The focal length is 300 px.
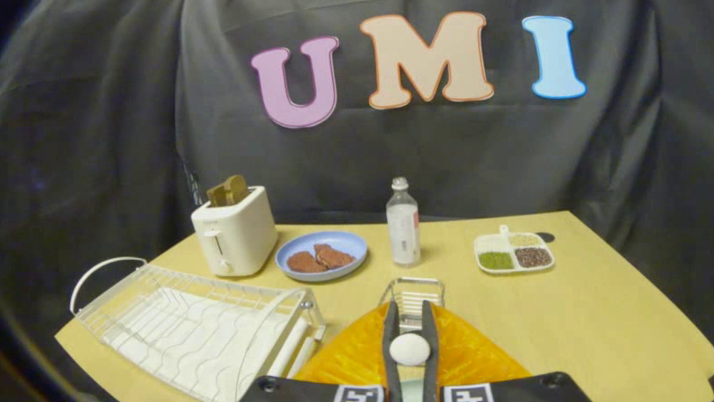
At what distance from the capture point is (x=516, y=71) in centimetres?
66.1

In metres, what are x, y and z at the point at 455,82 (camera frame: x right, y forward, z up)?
(0.259, 0.720, 0.373)

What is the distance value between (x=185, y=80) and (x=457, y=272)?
1.180 metres

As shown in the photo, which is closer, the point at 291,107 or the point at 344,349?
the point at 344,349

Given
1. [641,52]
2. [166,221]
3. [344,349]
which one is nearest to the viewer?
[344,349]

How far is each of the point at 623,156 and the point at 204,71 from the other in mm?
1464

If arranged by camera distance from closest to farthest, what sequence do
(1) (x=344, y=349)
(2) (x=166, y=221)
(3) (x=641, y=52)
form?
(1) (x=344, y=349), (3) (x=641, y=52), (2) (x=166, y=221)

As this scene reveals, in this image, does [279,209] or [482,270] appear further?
[279,209]

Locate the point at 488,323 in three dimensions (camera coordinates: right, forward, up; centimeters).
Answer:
(18.6, 37.7, -21.5)

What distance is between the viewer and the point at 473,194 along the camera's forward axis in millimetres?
807

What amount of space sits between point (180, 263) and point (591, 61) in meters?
1.360

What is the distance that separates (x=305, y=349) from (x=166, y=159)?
971 millimetres

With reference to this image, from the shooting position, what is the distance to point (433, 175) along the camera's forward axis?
0.822 meters

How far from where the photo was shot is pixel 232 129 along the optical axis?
0.931 m

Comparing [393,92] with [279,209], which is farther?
[279,209]

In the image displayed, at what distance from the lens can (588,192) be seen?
69.7 centimetres

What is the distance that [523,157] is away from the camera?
729mm

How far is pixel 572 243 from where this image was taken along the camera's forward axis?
527 millimetres

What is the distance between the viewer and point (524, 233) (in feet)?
1.959

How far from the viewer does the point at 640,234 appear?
632mm

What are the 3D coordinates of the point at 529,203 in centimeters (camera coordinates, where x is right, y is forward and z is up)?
(49.6, 75.5, -1.2)

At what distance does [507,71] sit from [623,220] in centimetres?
66.9

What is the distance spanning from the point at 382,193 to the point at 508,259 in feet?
1.488
